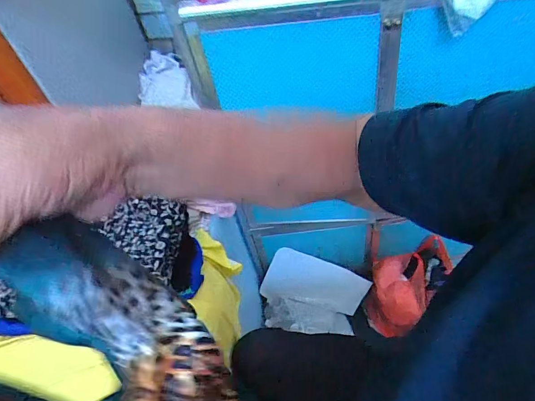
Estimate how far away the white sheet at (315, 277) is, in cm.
117.8
